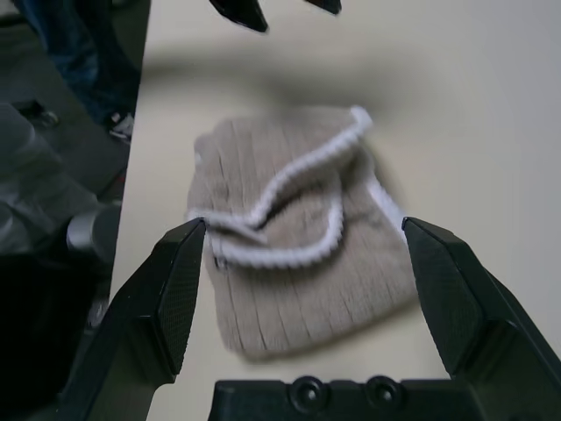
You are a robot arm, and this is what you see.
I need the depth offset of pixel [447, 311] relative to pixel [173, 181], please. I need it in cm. -23.4
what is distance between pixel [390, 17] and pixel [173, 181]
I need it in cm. 28.9
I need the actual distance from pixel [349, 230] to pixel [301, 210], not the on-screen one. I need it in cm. 3.8
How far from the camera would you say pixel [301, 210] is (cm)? 25.3
